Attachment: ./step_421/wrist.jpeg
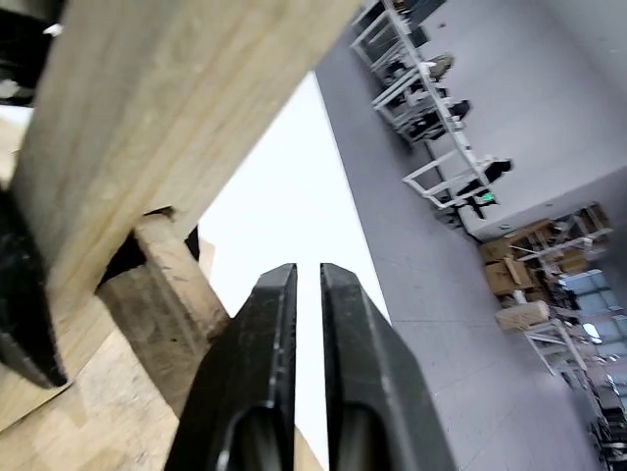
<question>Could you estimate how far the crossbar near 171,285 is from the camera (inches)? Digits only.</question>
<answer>2.8</answer>
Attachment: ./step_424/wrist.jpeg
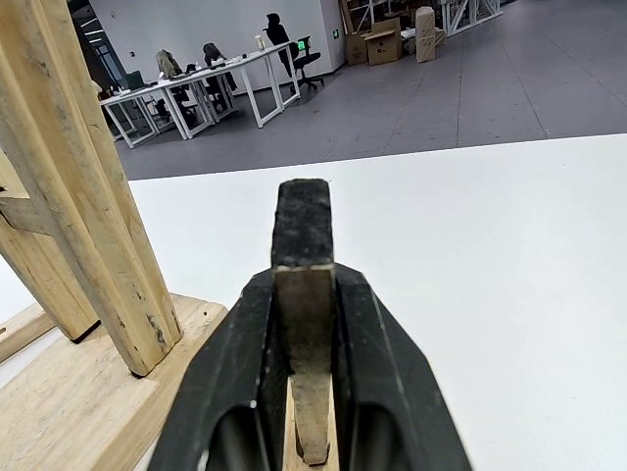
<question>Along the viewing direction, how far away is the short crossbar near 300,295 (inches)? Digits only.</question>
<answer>2.7</answer>
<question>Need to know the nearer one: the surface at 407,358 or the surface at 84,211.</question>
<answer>surface at 407,358</answer>
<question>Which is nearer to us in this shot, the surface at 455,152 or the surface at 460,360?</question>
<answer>surface at 460,360</answer>
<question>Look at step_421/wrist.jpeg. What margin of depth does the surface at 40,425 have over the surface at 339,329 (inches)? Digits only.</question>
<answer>2.7</answer>
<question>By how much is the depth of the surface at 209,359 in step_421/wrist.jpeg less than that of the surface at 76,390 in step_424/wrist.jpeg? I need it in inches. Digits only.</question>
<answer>5.6</answer>
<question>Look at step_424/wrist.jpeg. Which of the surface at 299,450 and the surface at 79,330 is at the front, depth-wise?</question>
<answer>surface at 299,450</answer>
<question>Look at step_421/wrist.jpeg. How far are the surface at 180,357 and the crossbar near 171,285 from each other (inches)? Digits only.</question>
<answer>0.8</answer>
